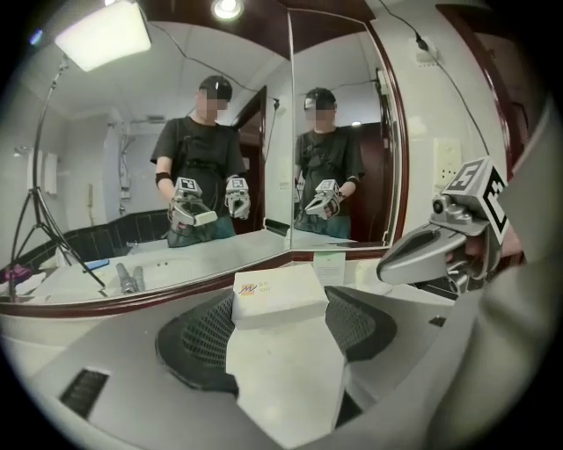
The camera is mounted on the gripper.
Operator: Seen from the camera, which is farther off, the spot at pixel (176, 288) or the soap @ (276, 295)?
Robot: The spot at pixel (176, 288), by depth.
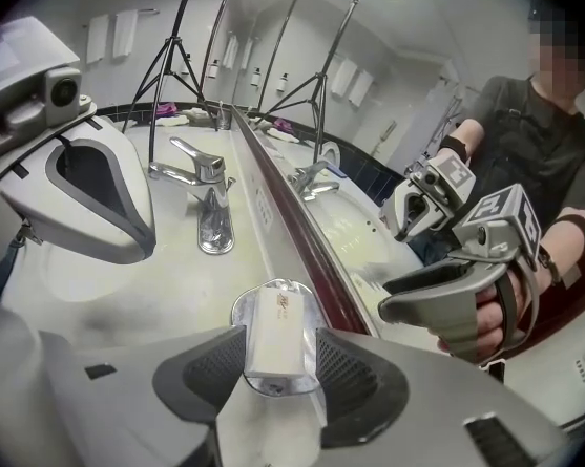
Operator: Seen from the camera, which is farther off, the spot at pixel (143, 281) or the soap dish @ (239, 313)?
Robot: The spot at pixel (143, 281), by depth.
